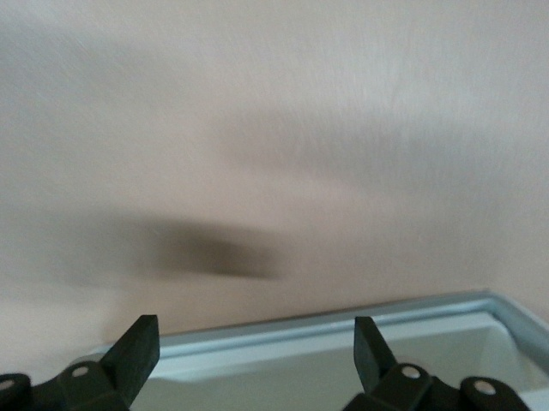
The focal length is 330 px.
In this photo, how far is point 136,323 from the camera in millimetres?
138

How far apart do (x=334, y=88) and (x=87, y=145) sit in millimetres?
130

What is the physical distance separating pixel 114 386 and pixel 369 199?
0.518 feet

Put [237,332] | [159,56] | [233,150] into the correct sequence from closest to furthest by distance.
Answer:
[159,56] < [233,150] < [237,332]

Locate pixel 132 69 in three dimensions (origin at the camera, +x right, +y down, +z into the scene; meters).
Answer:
(-0.069, -0.066, 0.157)

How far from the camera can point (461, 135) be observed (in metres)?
0.196

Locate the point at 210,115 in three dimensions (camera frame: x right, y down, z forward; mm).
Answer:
(-34, -48, 170)

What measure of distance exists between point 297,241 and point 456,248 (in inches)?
4.44

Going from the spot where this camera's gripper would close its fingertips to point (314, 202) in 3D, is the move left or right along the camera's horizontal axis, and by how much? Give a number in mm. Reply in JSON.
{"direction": "right", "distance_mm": 32}

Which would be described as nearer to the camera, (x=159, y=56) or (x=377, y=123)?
(x=159, y=56)

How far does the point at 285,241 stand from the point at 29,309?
0.155m

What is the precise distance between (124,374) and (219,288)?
3.67 inches

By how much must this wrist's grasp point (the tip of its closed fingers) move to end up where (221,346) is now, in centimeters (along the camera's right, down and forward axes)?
(-2.6, 2.7, 5.1)

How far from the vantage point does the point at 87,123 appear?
0.162 m

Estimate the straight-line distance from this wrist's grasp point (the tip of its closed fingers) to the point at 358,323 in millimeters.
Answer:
52

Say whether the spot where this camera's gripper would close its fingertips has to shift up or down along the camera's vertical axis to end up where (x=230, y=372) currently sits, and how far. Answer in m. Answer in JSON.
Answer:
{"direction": "down", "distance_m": 0.040}

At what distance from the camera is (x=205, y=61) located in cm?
16.0

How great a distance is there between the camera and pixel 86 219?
7.06 inches

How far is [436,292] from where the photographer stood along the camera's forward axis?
23.8cm

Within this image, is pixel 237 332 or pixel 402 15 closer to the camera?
pixel 402 15

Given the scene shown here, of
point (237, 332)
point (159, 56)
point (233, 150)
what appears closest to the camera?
point (159, 56)

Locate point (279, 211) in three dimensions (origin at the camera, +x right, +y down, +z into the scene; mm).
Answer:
(1, 2, 196)

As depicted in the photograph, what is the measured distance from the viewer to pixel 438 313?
0.228 meters

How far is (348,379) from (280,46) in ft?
0.697

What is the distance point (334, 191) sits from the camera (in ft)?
0.644

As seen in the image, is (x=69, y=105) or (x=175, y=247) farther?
(x=175, y=247)

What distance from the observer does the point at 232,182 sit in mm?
185
